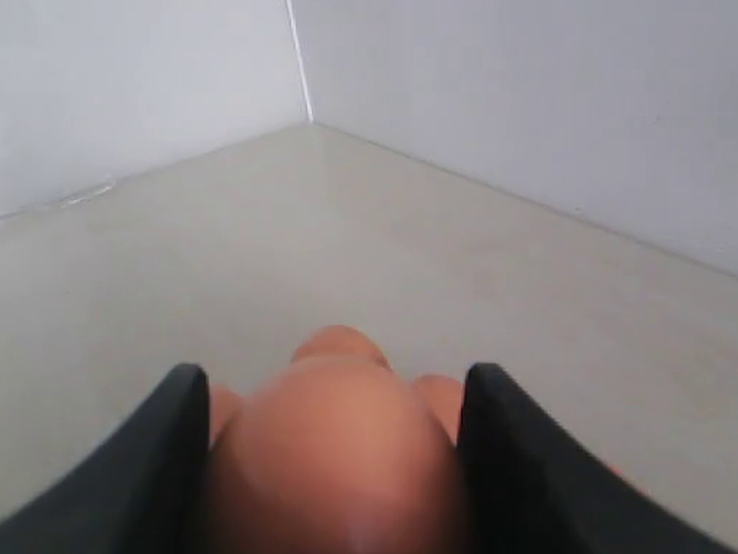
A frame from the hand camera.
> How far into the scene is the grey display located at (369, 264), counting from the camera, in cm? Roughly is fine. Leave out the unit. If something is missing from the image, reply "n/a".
n/a
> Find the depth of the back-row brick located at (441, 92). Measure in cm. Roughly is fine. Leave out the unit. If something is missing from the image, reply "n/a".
n/a
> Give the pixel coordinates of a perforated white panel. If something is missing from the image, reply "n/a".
n/a
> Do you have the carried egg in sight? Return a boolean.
True
